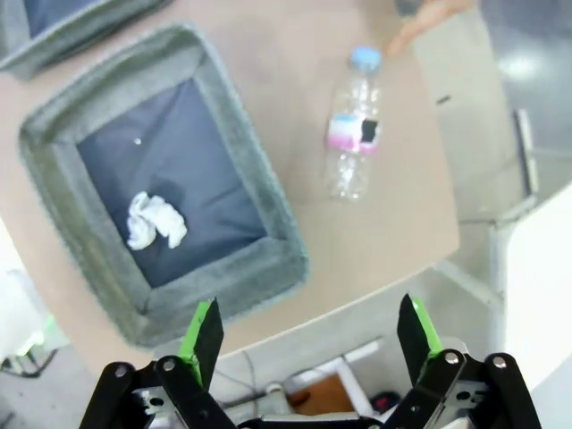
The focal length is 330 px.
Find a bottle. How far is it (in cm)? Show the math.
Location: (354, 129)
Endpoints: (331, 118), (380, 128)
Span in pixels = sqrt((380 - 331)**2 + (128 - 118)**2) = 50 px
Actual span ~ 5.4 cm
Distance from the camera = focal length * actual span / span in pixels = 330 * 5.4 / 50 = 35.6 cm
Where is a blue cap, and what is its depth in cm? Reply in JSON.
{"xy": [366, 57], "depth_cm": 32.2}
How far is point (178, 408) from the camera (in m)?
0.08
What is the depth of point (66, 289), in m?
0.37
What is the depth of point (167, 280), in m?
0.39
